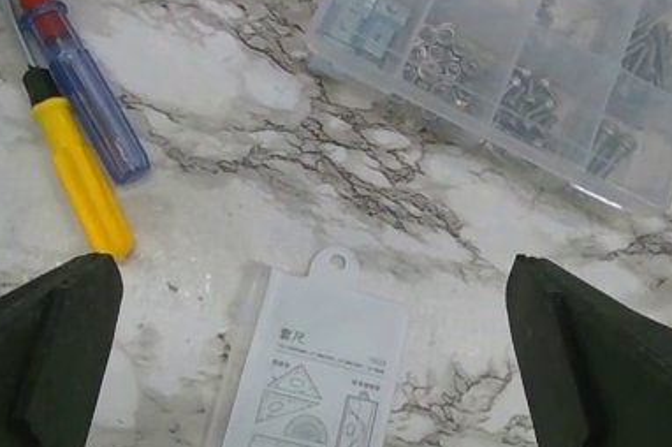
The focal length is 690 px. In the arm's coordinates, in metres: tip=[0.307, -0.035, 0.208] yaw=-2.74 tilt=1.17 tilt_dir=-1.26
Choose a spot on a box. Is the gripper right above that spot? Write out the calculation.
Box: at (551, 46)
Spot straight below the gripper: (251, 338)
Error right in the image ≈ 0.157 m
Error up in the image ≈ 0.156 m
Image right, in the arm's axes = (cos(yaw), sin(yaw)) = (cos(-2.74), sin(-2.74)) = (-0.920, -0.391)
Image up, in the arm's axes = (-sin(yaw), cos(yaw)) = (0.391, -0.920)
Move = error right × image right + error up × image up = 0.157 × (-0.920, -0.391) + 0.156 × (0.391, -0.920) = (-0.083, -0.205) m
Target = tip + move = (0.307, -0.035) + (-0.083, -0.205) = (0.224, -0.240) m
Length of the move = √((-0.083)² + (-0.205)²) = 0.221 m
Lined up (within 0.02 m)? 0.221 ≥ 0.02, so no
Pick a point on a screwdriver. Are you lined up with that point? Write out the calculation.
Screwdriver: at (74, 67)
Spot straight below the gripper: (251, 338)
Error right in the image ≈ -0.090 m
Error up in the image ≈ 0.124 m
Image right, in the arm's axes = (cos(yaw), sin(yaw)) = (cos(-2.74), sin(-2.74)) = (-0.920, -0.391)
Image up, in the arm's axes = (-sin(yaw), cos(yaw)) = (0.391, -0.920)
Move = error right × image right + error up × image up = -0.090 × (-0.920, -0.391) + 0.124 × (0.391, -0.920) = (0.131, -0.079) m
Target = tip + move = (0.307, -0.035) + (0.131, -0.079) = (0.438, -0.114) m
Length of the move = √(0.131² + (-0.079)²) = 0.153 m
Lined up (within 0.02 m)? 0.153 ≥ 0.02, so no
